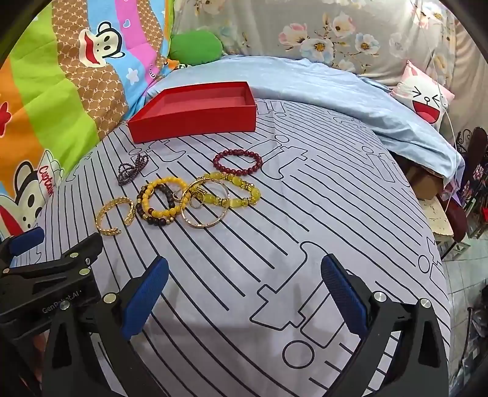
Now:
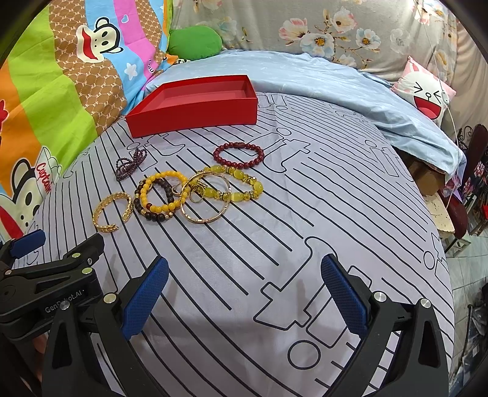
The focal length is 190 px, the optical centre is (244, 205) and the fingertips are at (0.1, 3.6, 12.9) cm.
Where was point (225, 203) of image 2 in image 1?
[224, 208]
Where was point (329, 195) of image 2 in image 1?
[325, 202]
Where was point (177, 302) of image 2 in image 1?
[178, 303]
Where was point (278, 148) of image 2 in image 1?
[276, 155]
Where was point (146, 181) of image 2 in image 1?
[147, 186]
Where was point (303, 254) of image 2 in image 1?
[299, 258]
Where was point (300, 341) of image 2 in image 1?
[295, 341]
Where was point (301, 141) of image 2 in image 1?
[299, 148]
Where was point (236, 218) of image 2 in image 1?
[234, 223]
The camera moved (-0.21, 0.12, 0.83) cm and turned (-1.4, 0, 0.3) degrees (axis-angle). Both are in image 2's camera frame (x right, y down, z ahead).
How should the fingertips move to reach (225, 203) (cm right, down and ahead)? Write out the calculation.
In image 1: (224, 208)
Lens distortion: small
Without the rotation = (224, 208) rotated by (1.4, 0, -0.3) degrees = (224, 203)
Shift in x = 224 − 225 = -1 px, too small to triangulate
Depth by eye ≈ 20.1 cm
Right of the camera = (x − centre x) × depth / focal length = (225 − 244) × 20.1 / 190 = -2.0 cm
Down from the camera = (y − centre y) × depth / focal length = (203 − 205) × 20.1 / 190 = -0.2 cm
From the fingertips = (right, down, depth) − fingertips = (-2.0, -0.2, 20.1) − (0.1, 3.6, 12.9) = (-2.1, -3.8, 7.2) cm
Between the fingers? no
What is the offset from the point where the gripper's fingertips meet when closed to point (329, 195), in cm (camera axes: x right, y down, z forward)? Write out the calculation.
In image 1: (325, 202)
Lens distortion: small
Without the rotation = (325, 202) rotated by (1.4, 0, -0.3) degrees = (325, 197)
Shift in x = 325 − 329 = -4 px, too small to triangulate
Depth by eye ≈ 20.5 cm
Right of the camera ≈ 9.9 cm
Down from the camera ≈ -1.1 cm
From the fingertips = (right, down, depth) − fingertips = (9.9, -1.1, 20.5) − (0.1, 3.6, 12.9) = (9.8, -4.7, 7.6) cm
Between the fingers? no
